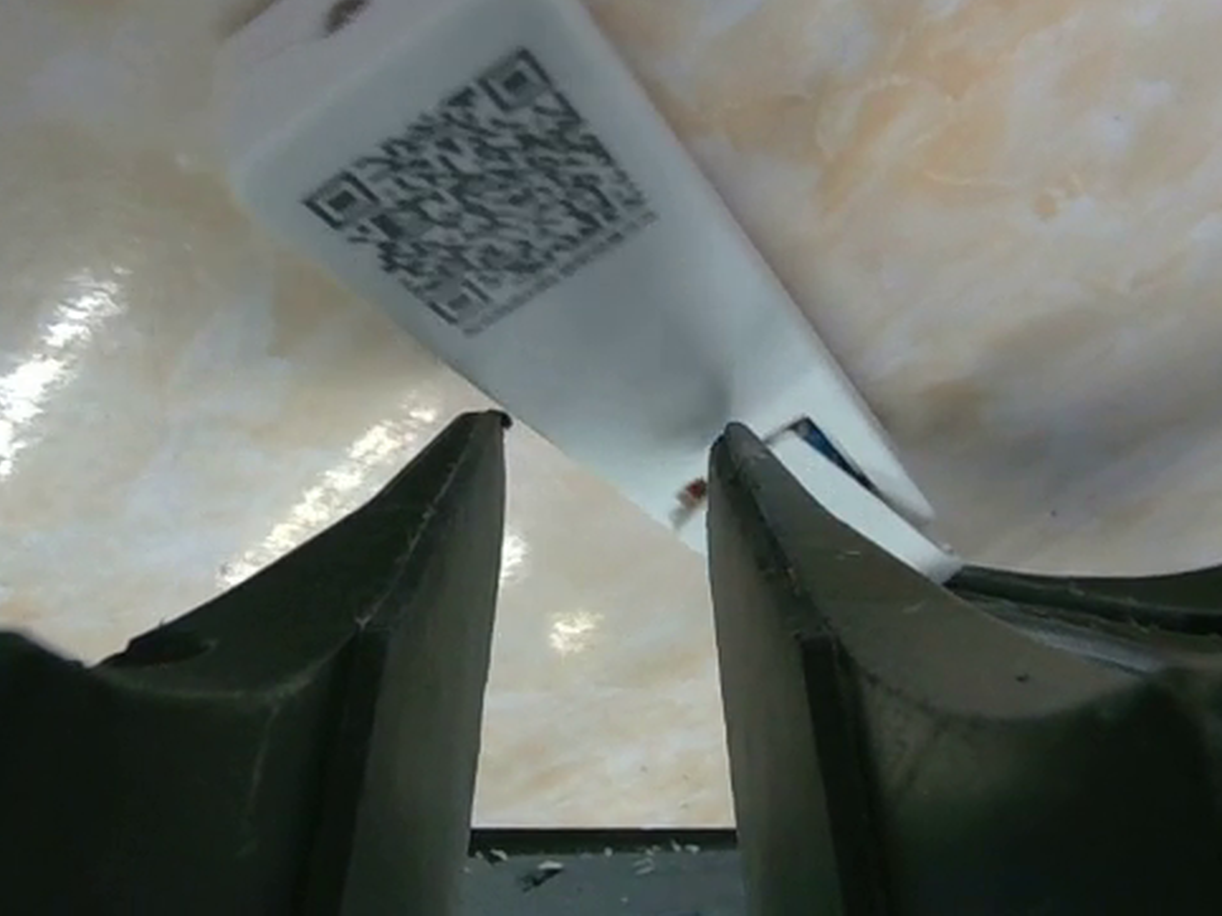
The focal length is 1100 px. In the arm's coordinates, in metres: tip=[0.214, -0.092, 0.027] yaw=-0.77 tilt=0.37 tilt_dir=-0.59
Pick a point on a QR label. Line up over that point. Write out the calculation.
QR label: pixel (487, 201)
Going straight down, the gripper lands at: (597, 450)
Offset right in the picture ≈ -0.013 m
Offset up in the picture ≈ 0.050 m
Picture right, in the arm's axes = (cos(yaw), sin(yaw)) = (cos(-0.77), sin(-0.77)) = (0.718, -0.696)
Picture up, in the arm's axes = (-sin(yaw), cos(yaw)) = (0.696, 0.718)
Move = offset right × picture right + offset up × picture up = -0.013 × (0.718, -0.696) + 0.050 × (0.696, 0.718) = (0.025, 0.045) m
New position = tip + move = (0.214, -0.092) + (0.025, 0.045) = (0.239, -0.047) m
Length of the move = √(0.025² + 0.045²) = 0.051 m
Lined up already (within 0.02 m)? 0.051 ≥ 0.02, so no
